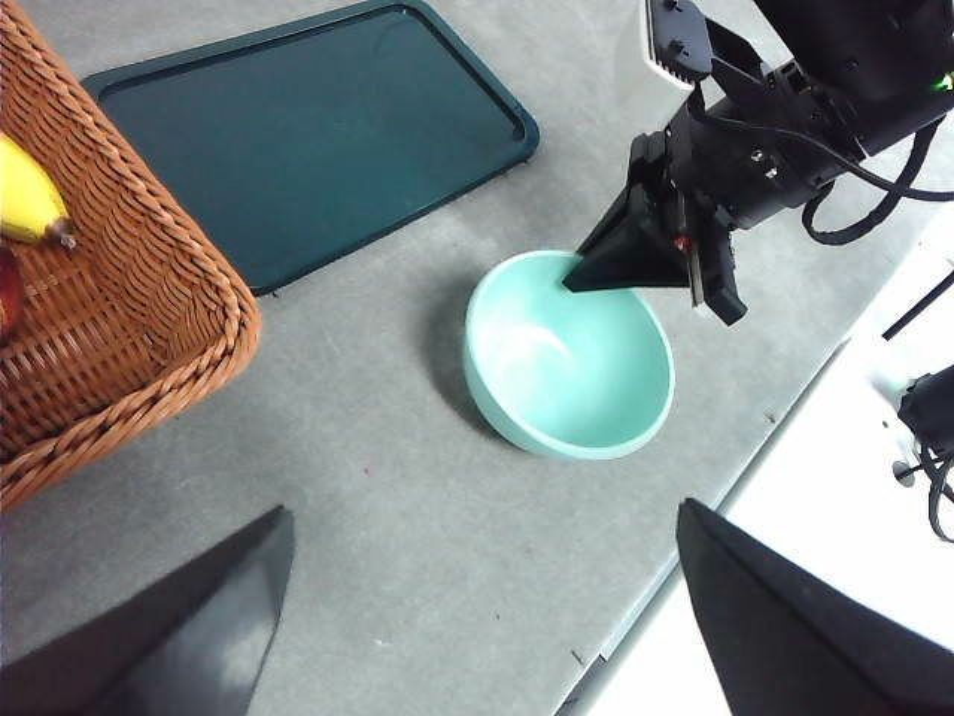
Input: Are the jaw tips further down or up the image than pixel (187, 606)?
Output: up
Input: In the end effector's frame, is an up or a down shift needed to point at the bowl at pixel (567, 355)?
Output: down
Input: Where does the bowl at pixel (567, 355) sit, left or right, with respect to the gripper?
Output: right
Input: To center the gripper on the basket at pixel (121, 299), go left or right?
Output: left
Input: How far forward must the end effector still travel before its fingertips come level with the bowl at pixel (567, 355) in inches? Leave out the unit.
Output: 11.5
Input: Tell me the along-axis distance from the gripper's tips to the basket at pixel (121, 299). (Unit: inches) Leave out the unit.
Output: 8.3
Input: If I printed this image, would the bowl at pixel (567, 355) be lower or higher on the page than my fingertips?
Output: higher
